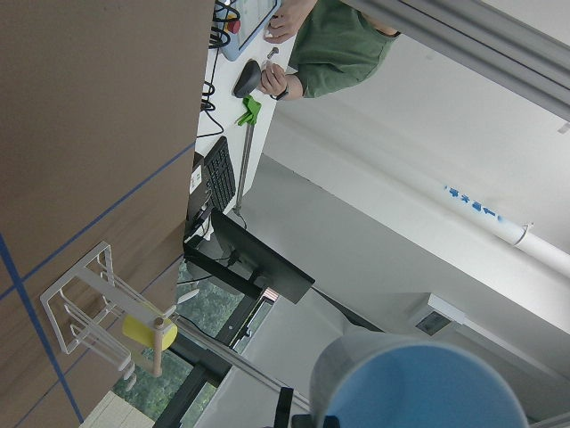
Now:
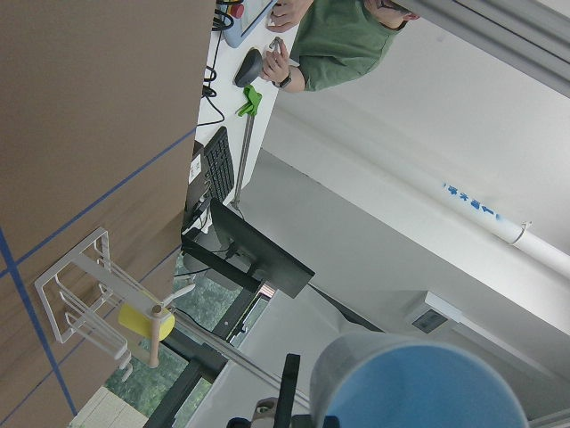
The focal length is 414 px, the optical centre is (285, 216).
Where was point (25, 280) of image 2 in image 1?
[31, 295]
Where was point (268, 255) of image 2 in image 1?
[269, 263]
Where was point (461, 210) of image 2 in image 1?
[463, 212]
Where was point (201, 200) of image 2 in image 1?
[203, 208]
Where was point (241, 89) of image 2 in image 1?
[240, 99]
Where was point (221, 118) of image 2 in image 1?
[220, 129]
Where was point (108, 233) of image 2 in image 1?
[110, 246]
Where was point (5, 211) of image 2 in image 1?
[11, 231]
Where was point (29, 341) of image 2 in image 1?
[36, 353]
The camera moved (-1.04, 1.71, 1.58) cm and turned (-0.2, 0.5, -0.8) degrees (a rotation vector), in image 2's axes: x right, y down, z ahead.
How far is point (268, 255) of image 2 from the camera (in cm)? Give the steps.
Same point in image 1: (269, 263)
Lens distortion: small
Corrected for the turn = (269, 263) rotated by (0.2, -0.5, 0.8) degrees = (265, 261)
Disparity in y = 261 − 255 = 6 px, too small to triangulate
Depth ≈ 107.6 cm
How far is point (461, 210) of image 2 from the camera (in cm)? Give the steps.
Same point in image 1: (463, 212)
Lens distortion: small
Corrected for the turn = (463, 212) rotated by (0.2, -0.5, 0.8) degrees = (459, 213)
Disparity in y = 213 − 210 = 3 px, too small to triangulate
Depth ≈ 245.3 cm
